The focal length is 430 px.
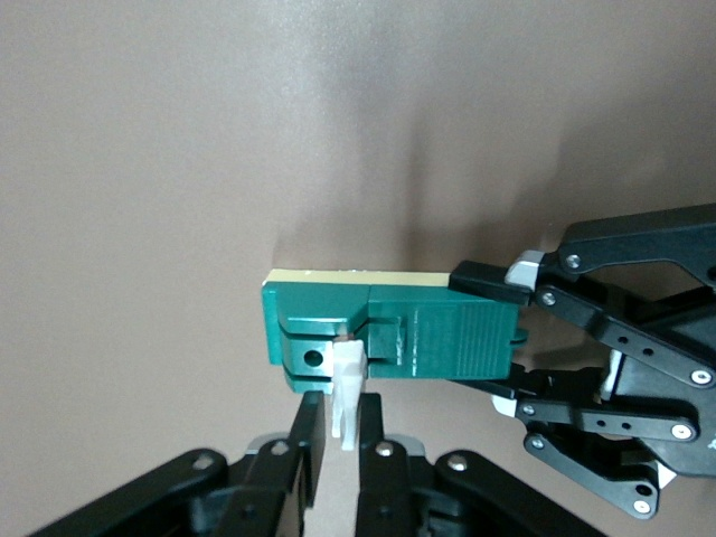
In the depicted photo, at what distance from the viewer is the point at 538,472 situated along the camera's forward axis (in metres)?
0.254

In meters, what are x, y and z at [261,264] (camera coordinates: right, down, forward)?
(-0.051, -0.003, 0.221)

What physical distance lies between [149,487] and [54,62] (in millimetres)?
194

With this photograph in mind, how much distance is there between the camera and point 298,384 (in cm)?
19.2

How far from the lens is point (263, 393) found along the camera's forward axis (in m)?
0.251

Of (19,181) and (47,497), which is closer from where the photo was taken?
(19,181)

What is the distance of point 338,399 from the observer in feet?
0.522

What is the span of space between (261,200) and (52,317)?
0.479ft

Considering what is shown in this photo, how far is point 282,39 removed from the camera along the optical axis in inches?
7.21

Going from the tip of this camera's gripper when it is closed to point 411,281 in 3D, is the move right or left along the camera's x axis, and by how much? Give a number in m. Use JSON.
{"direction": "right", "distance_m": 0.035}

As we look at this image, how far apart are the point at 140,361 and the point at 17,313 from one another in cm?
7.4

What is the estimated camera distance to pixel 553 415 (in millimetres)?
190

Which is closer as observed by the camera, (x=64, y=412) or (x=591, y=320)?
(x=591, y=320)

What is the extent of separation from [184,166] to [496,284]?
6.08 inches

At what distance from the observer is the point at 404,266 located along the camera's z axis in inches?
8.47

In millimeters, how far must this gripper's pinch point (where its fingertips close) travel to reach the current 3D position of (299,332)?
42

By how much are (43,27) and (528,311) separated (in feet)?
0.853

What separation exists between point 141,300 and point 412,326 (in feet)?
0.489

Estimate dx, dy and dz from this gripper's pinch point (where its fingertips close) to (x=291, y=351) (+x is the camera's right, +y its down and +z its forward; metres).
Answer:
(-0.019, -0.025, 0.022)

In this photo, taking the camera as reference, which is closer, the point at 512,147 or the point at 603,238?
the point at 603,238

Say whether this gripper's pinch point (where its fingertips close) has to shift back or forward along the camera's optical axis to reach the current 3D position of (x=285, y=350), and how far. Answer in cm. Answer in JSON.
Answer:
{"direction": "forward", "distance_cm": 2.6}

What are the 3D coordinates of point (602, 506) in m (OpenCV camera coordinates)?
(0.145, 0.142, 0.257)

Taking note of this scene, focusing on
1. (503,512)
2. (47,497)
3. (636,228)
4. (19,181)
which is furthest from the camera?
(47,497)

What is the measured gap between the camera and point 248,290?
0.227 meters

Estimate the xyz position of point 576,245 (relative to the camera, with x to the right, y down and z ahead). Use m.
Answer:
(0.080, -0.009, 0.160)

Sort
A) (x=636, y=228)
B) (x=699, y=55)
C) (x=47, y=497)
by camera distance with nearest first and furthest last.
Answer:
(x=636, y=228) < (x=699, y=55) < (x=47, y=497)

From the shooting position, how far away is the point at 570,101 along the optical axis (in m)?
0.182
